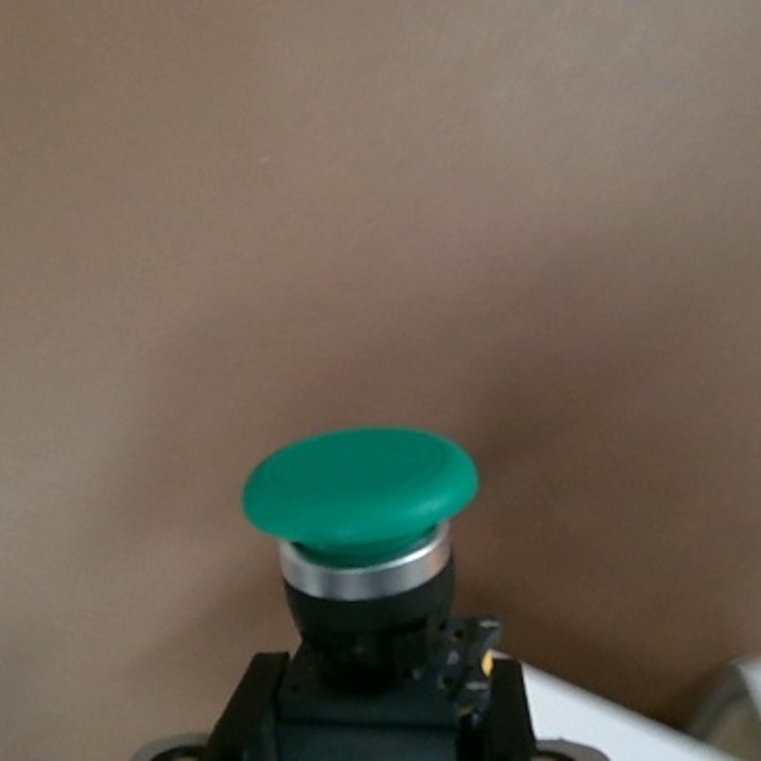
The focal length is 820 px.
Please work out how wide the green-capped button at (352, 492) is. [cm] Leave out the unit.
3.7
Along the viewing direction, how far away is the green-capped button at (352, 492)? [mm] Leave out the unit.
133
